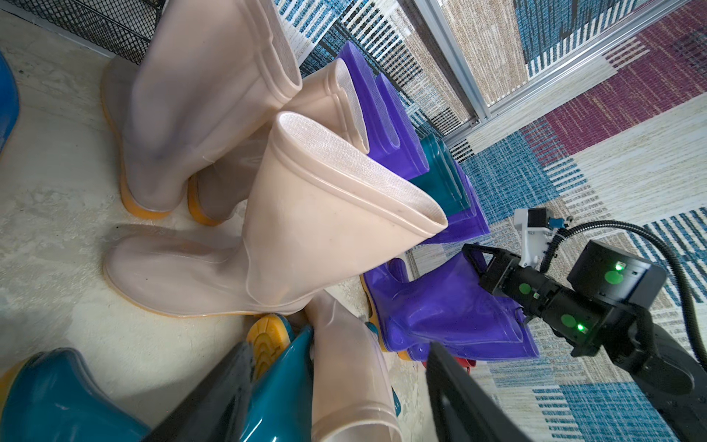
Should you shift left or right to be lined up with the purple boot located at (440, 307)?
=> Right.
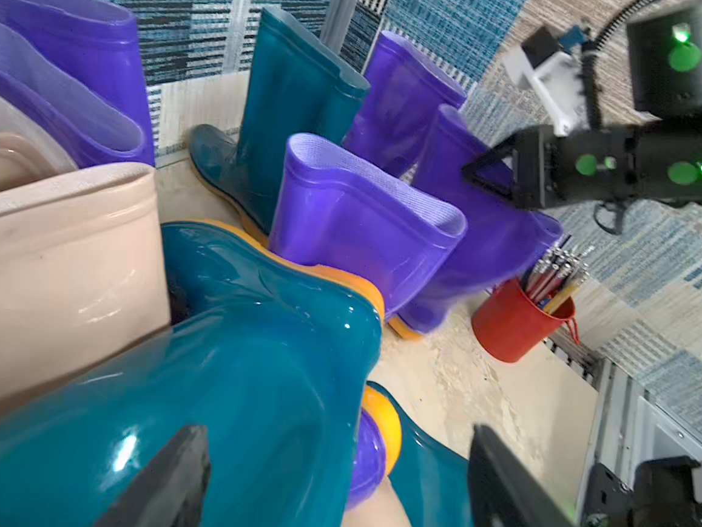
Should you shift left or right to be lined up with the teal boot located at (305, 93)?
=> Left.
